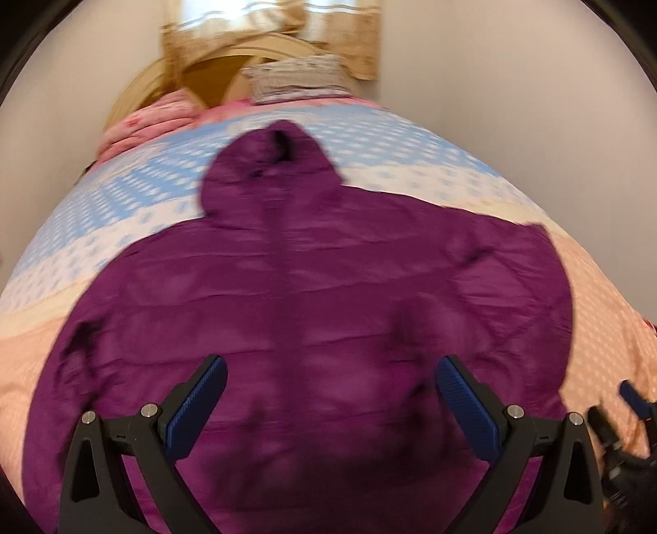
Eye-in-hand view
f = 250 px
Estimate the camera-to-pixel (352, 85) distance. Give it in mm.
1278 millimeters
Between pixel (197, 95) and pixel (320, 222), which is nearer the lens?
pixel (320, 222)
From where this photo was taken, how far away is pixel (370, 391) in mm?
167 millimeters
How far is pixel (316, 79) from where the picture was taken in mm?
1087 millimeters
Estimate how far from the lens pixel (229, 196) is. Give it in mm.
327 millimeters
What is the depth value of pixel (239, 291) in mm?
222 millimeters
